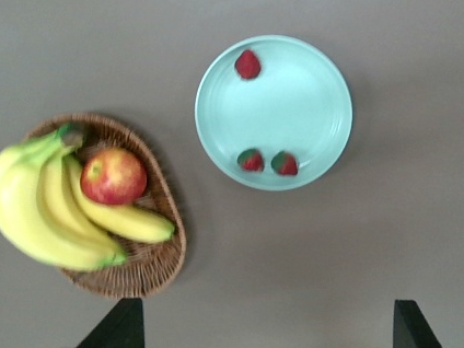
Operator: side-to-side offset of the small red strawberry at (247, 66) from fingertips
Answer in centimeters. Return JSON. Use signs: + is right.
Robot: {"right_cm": -5.0}
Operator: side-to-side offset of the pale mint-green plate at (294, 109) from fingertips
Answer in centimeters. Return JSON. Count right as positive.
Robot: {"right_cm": 0.7}
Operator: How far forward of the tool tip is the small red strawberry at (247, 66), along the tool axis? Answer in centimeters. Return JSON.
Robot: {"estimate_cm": 36.3}
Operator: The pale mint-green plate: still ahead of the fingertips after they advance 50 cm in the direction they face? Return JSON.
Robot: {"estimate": false}
